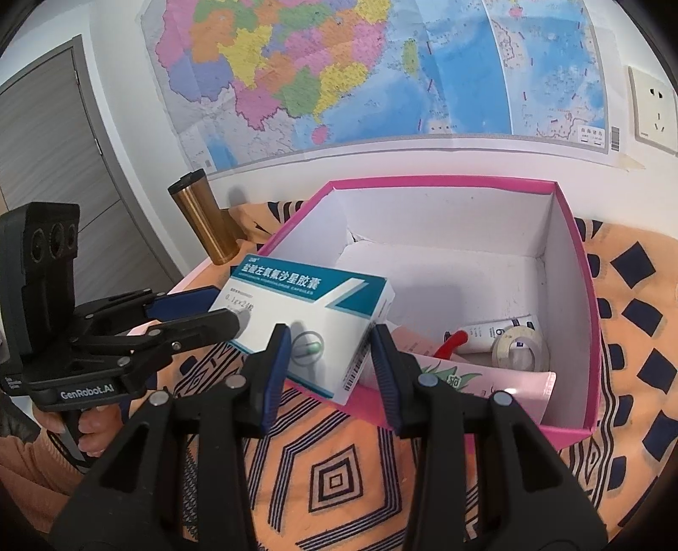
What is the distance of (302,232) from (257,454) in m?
0.252

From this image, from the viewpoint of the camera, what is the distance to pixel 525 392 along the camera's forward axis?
0.107m

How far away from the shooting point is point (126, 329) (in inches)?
5.76

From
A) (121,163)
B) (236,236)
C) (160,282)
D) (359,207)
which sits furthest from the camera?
(160,282)

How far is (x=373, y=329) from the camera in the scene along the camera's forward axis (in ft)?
0.374

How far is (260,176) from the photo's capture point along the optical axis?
1.675 ft

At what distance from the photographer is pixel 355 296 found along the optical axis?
0.126 metres

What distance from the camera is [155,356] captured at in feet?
0.333

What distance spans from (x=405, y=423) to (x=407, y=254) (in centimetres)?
29.4

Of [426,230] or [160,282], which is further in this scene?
[160,282]

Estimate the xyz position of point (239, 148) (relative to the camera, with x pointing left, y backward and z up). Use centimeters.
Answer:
(19.0, -49.1, 24.9)

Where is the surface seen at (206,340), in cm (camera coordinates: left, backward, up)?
(6.8, -12.9, -4.1)

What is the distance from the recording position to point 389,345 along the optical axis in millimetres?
98

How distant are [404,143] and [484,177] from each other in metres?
0.120

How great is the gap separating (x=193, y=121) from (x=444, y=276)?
2.113 ft

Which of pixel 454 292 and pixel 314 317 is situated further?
pixel 454 292

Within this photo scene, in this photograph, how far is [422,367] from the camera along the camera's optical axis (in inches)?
6.00
